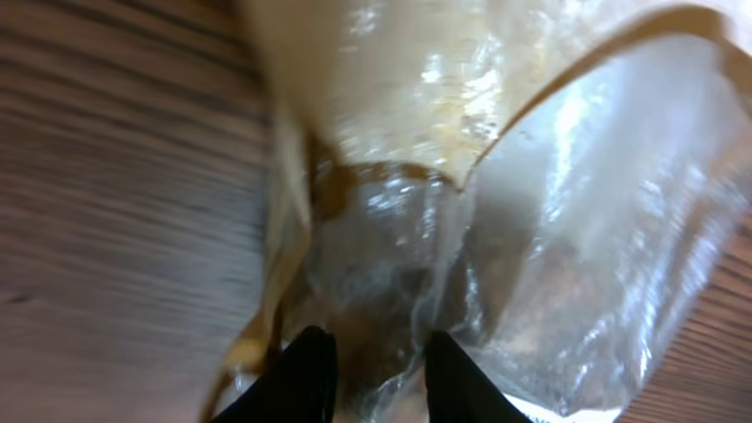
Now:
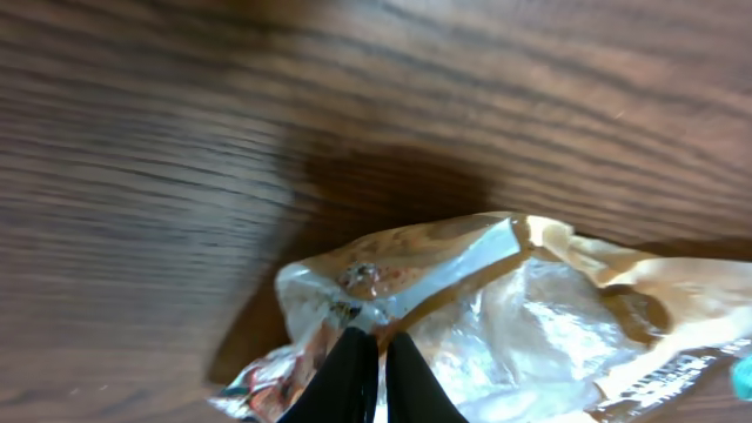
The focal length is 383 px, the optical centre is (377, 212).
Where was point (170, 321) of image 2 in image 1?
hidden
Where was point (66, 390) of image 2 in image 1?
out of view
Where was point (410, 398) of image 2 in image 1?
on the gripper
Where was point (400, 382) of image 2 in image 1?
on the gripper
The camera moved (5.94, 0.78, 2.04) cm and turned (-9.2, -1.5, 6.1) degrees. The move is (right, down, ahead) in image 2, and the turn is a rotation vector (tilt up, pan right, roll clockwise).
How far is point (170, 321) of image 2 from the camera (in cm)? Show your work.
Match in image 1: hidden, so can't triangulate
Depth ≈ 13.4 cm
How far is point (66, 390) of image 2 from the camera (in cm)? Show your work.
Match in image 1: out of view, so can't triangulate
Depth ≈ 15.0 cm
